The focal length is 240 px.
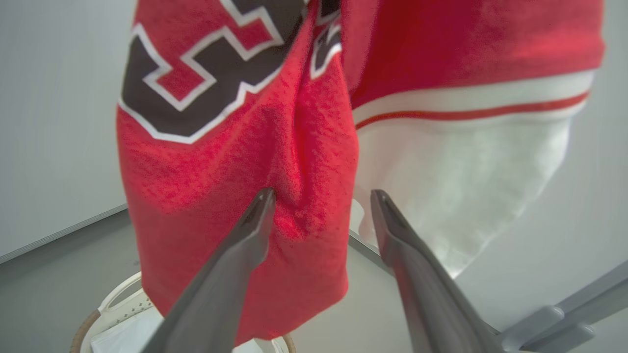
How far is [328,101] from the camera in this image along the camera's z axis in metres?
0.091

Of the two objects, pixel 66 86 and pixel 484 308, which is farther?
pixel 484 308

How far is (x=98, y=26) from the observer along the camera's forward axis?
37.6 cm

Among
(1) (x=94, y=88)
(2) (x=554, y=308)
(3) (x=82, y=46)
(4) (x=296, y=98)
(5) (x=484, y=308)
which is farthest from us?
(5) (x=484, y=308)

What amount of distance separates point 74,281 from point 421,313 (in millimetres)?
722

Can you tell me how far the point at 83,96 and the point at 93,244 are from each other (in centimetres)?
36.7

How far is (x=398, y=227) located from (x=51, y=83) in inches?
22.07

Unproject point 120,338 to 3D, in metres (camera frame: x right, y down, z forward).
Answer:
(-0.314, 0.265, 0.375)

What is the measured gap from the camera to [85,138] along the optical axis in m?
0.449

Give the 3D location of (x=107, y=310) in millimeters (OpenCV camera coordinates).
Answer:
(-328, 214, 368)

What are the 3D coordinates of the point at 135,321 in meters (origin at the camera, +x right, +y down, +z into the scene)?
(-0.311, 0.255, 0.407)

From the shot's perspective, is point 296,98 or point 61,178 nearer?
point 296,98

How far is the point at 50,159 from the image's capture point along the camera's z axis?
0.419 metres

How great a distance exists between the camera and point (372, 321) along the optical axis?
60.3 cm

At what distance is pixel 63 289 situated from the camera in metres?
0.477

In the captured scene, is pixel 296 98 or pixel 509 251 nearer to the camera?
pixel 296 98

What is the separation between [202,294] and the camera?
0.205 feet

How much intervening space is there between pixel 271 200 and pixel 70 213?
0.650m

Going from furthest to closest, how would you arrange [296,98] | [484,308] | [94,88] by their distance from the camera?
[484,308] → [94,88] → [296,98]

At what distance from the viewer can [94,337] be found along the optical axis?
35.5 centimetres

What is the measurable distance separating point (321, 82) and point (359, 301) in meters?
0.669

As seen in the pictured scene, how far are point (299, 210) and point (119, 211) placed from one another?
0.770m

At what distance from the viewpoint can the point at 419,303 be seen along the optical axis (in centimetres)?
6.2
